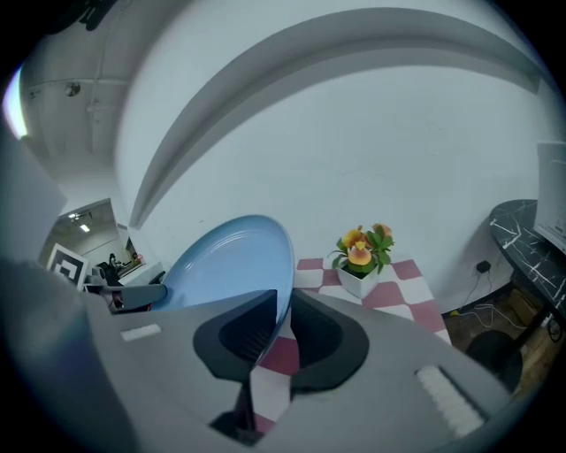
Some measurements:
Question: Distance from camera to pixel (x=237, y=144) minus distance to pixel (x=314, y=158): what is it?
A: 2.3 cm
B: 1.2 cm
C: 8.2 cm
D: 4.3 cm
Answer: C

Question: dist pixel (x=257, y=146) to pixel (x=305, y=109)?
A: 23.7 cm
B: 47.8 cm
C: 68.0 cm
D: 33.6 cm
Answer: A

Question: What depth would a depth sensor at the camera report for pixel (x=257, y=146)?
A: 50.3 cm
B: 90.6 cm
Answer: A

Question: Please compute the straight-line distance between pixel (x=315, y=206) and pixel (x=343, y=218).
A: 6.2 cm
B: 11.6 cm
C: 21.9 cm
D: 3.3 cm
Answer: B

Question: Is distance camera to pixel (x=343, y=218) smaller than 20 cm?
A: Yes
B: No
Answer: B

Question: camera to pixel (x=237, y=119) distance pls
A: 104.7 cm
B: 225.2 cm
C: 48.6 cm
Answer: C

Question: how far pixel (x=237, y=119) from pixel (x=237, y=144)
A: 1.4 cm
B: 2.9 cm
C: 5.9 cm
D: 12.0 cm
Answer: D

